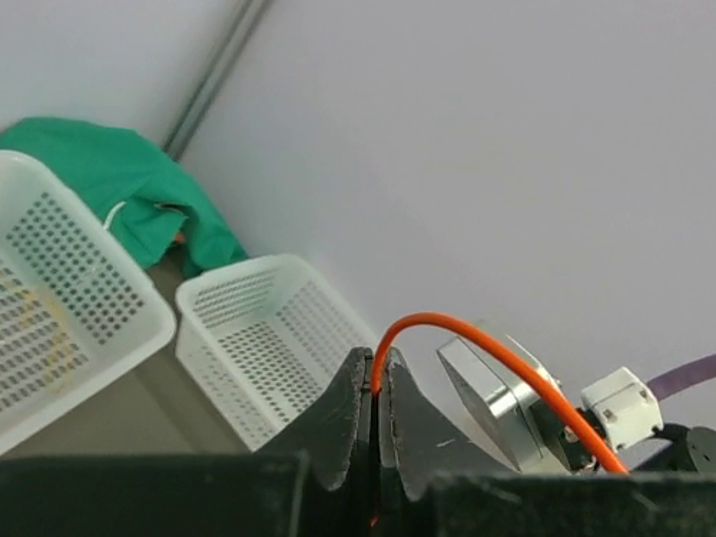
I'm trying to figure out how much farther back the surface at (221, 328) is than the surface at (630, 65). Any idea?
Roughly 7.0 inches.
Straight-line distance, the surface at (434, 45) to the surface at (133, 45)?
Roughly 15.1 inches.
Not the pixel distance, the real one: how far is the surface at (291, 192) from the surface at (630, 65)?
Roughly 18.9 inches.
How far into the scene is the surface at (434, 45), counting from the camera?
Roughly 27.8 inches.
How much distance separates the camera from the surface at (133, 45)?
Roughly 28.8 inches.
